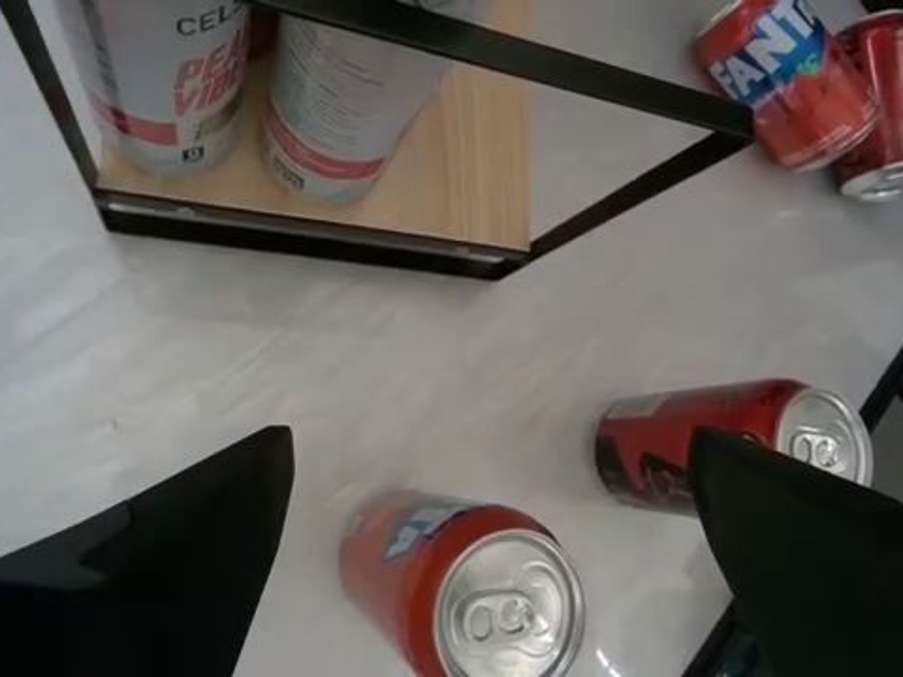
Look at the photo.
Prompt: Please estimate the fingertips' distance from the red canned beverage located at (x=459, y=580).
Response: 9.2 cm

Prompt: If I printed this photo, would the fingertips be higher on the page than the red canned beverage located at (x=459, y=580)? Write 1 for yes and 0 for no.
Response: 1

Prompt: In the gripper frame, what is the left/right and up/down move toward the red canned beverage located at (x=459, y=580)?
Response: Left 0.1 cm, down 7.5 cm

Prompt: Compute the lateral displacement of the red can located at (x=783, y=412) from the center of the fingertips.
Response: Right 13.1 cm

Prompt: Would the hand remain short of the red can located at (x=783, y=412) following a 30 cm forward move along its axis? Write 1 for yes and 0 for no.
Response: 0

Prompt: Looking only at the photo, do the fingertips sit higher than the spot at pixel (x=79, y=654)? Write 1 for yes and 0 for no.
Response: 1

